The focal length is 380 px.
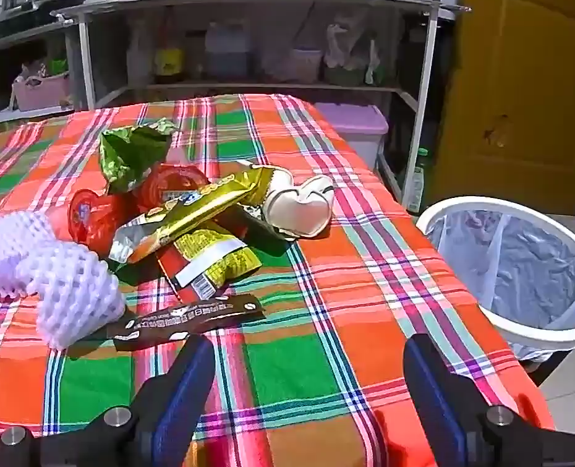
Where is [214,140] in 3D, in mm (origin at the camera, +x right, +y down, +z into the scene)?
(-93, -117, 462)

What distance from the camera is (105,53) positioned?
1.063 meters

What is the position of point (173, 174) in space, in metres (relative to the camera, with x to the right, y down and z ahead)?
(-0.079, -0.041, 0.254)

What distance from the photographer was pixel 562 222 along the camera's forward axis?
4.244 ft

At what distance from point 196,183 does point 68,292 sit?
0.401 ft

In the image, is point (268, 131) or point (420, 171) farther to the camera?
point (420, 171)

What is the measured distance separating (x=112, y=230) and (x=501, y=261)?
0.479m

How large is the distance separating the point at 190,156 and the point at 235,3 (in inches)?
41.84

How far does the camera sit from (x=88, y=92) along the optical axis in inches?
38.99

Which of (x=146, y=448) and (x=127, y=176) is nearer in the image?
(x=146, y=448)

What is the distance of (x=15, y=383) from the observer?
0.167 metres

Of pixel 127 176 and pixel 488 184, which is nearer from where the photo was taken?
pixel 127 176

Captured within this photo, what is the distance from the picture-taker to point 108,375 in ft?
0.600

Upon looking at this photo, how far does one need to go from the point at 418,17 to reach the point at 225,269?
4.522 ft

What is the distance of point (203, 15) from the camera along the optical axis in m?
1.178

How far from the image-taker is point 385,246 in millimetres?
288

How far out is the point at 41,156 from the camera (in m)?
0.435
